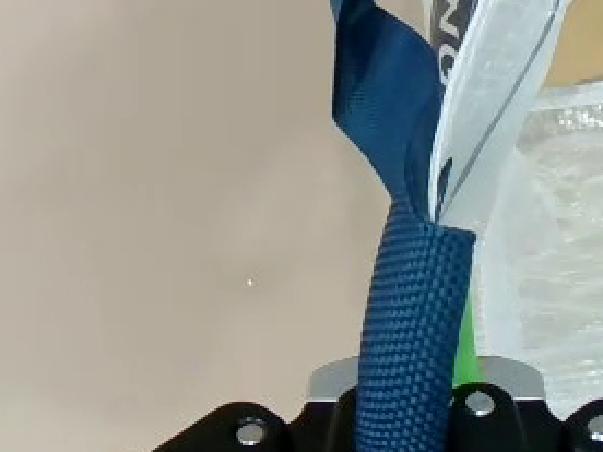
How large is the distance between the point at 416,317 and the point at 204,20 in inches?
11.00

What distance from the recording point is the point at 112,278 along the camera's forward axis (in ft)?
1.350

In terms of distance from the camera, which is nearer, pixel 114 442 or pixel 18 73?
pixel 18 73

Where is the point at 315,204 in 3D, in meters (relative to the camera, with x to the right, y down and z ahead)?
(0.007, -0.011, 0.394)

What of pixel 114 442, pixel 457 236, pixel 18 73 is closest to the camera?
pixel 457 236

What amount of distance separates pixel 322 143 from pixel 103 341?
165 mm

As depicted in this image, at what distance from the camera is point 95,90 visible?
1.216ft

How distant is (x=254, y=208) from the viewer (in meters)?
0.395

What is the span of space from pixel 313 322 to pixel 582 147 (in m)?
0.167

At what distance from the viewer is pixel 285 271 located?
1.344 feet

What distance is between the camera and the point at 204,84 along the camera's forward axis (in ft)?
1.211

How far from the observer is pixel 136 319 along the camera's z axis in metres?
0.422

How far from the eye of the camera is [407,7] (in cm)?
35.1

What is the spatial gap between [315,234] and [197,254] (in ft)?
0.202

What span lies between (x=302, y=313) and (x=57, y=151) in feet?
0.494

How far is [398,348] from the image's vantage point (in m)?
0.106

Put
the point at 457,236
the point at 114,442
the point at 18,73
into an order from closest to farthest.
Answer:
the point at 457,236 → the point at 18,73 → the point at 114,442

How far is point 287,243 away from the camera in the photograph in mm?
403

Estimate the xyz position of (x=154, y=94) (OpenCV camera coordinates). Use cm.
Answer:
(-7.1, -6.1, 37.1)

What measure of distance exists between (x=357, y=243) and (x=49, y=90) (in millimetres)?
171

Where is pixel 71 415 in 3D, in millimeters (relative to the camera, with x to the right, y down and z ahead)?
(-138, 113, 449)

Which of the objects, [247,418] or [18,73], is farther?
[18,73]
